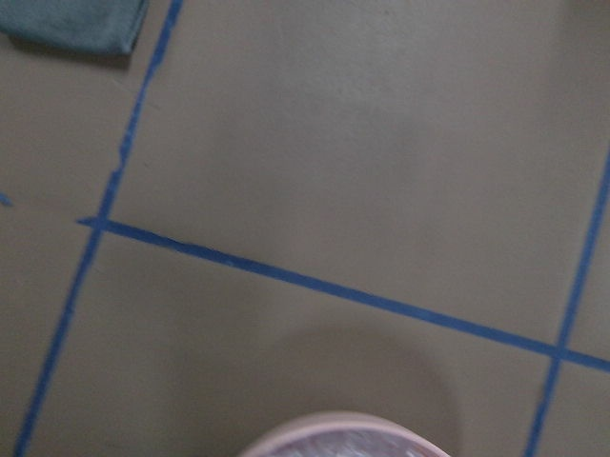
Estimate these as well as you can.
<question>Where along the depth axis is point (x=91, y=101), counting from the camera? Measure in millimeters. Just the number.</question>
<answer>369</answer>
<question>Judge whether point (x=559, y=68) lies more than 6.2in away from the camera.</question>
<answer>yes</answer>
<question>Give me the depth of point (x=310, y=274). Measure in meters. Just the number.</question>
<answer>0.371</answer>
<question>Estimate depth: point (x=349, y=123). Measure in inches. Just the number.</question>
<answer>14.9</answer>
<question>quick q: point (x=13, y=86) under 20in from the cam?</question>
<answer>yes</answer>
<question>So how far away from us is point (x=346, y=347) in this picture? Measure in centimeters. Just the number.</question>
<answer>36.9</answer>
